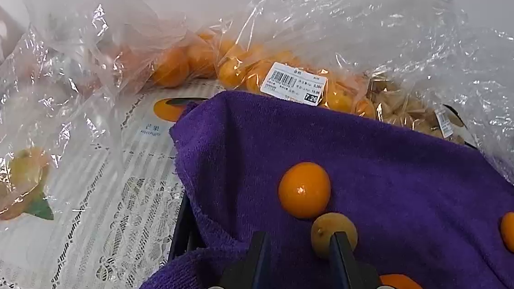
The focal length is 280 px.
<question>Look at the purple towel at (424,202): is the orange at (304,188) to its left or its right in the photo?</question>
<answer>left</answer>
<question>width of the orange at (304,188) less than 20 millimetres?</question>
<answer>no</answer>
